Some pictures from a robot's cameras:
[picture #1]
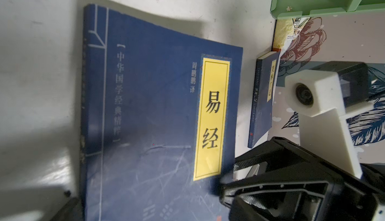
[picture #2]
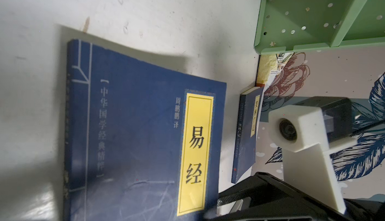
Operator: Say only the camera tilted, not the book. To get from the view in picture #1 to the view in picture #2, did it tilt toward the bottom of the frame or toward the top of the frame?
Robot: toward the top of the frame
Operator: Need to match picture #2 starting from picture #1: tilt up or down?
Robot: up
